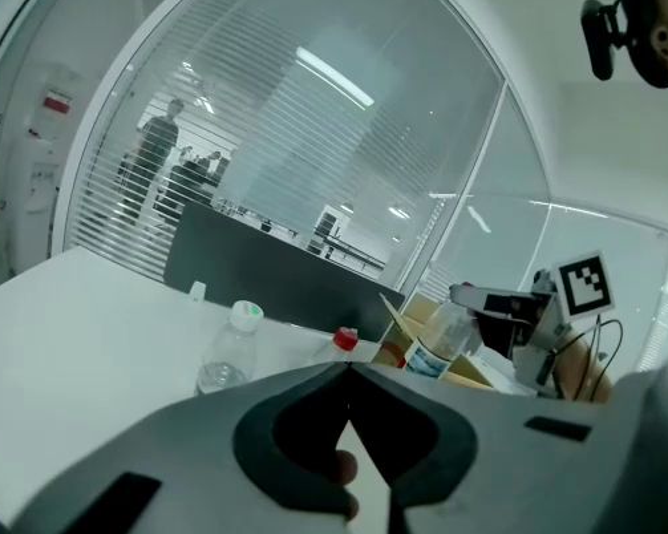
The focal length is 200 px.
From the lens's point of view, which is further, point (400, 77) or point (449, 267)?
point (449, 267)

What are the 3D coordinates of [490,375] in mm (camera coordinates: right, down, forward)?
(1103, 788, 1097)

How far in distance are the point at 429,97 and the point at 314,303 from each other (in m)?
0.897

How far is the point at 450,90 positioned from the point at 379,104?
398mm

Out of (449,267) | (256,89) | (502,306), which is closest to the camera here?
(502,306)

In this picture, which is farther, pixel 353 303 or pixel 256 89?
pixel 353 303

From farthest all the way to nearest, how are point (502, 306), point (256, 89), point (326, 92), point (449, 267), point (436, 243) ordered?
1. point (449, 267)
2. point (436, 243)
3. point (326, 92)
4. point (256, 89)
5. point (502, 306)

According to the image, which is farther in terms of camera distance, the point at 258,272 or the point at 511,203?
the point at 511,203

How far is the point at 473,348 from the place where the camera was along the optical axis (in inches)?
50.89

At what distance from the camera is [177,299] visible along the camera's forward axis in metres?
0.454

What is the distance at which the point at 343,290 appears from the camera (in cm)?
66.7

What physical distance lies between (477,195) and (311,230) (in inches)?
33.56

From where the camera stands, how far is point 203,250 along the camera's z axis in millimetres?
475

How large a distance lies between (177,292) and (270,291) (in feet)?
0.865

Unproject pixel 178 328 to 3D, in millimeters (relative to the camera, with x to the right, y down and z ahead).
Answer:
(-344, 138, 376)

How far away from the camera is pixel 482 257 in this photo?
3.293 ft

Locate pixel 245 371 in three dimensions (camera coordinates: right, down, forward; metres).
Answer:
(-0.098, 0.115, 0.198)

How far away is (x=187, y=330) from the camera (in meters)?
0.388

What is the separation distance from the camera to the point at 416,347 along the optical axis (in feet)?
0.801

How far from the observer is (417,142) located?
2.118 ft

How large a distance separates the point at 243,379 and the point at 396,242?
709 mm

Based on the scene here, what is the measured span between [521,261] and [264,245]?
1837 millimetres

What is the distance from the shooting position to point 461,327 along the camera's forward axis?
224 millimetres
